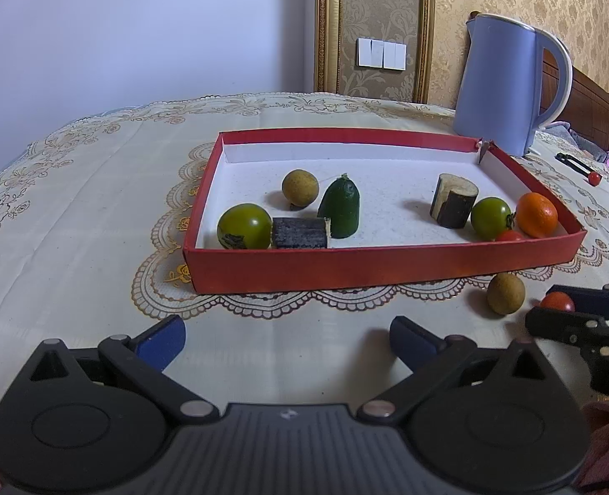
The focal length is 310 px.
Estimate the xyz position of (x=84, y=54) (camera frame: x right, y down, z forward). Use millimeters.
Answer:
(-629, -562, 595)

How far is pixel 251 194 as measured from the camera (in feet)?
0.825

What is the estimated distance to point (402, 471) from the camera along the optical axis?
4.2 centimetres

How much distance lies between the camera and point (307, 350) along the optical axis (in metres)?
0.143

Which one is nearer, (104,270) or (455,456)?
(455,456)

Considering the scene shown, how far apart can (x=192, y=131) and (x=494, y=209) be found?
37.9cm

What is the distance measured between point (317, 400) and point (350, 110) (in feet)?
1.624

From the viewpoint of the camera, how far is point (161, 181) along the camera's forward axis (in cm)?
27.8

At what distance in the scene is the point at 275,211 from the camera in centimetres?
23.2

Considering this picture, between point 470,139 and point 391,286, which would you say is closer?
point 391,286

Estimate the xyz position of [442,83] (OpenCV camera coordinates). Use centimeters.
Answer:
(49.9, -58.1, 92.1)

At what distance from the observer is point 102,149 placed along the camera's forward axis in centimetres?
35.7

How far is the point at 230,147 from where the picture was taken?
0.956 ft

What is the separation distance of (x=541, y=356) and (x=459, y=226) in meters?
0.173

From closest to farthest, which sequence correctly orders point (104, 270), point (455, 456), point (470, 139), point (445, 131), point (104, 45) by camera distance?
point (455, 456)
point (104, 270)
point (470, 139)
point (445, 131)
point (104, 45)

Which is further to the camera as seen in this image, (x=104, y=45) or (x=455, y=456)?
(x=104, y=45)

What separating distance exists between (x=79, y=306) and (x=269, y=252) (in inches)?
4.92

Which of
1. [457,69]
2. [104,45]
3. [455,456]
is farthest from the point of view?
[457,69]

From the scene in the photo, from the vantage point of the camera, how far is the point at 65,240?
0.198 metres

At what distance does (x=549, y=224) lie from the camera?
207 mm

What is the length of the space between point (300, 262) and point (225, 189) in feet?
0.444

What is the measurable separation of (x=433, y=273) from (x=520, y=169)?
21.2cm

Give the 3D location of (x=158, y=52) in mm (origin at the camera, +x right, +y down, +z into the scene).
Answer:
(-408, -554, 682)
